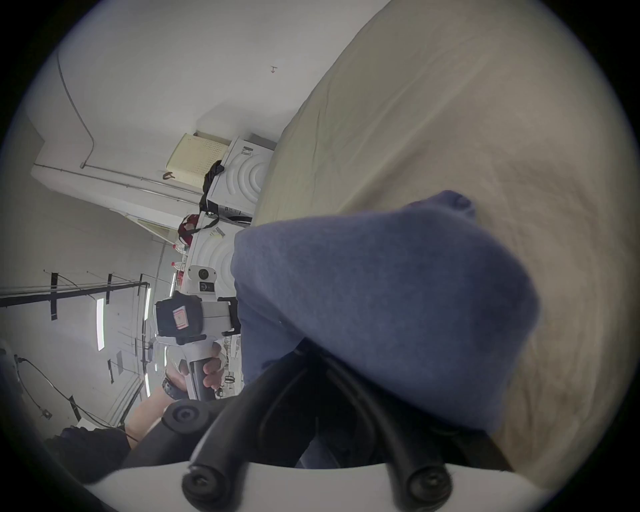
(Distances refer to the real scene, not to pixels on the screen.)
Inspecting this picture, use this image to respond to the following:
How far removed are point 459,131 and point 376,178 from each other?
6.7 cm

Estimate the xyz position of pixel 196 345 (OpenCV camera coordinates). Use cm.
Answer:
(-16.5, 12.0, 20.0)

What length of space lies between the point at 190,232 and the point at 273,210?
2.729 ft

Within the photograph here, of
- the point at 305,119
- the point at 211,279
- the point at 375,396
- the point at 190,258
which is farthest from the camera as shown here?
the point at 190,258

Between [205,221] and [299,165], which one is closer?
[299,165]

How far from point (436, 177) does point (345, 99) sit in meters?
0.243

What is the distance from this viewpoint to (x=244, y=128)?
1.198 m

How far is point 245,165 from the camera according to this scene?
1.173 metres

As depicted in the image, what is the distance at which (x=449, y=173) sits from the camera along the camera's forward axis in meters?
0.073

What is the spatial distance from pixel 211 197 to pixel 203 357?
1.121 m

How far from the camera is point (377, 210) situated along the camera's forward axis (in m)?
0.118

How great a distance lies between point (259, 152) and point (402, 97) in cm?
139.1

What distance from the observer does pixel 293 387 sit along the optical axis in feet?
0.214

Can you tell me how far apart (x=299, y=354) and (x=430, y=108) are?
16.6 centimetres

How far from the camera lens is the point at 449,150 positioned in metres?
0.074

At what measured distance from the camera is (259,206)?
84.2cm

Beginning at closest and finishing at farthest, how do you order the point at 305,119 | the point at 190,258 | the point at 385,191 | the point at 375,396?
the point at 375,396, the point at 385,191, the point at 305,119, the point at 190,258

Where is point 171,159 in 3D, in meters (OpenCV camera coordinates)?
(-1.181, -0.769, 1.068)

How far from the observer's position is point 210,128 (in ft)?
3.863

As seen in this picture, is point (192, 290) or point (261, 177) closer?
point (192, 290)

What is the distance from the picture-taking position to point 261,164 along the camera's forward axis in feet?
4.041

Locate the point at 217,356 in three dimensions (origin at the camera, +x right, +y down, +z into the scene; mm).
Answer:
(-146, 142, 221)

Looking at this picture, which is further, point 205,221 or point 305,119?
point 205,221
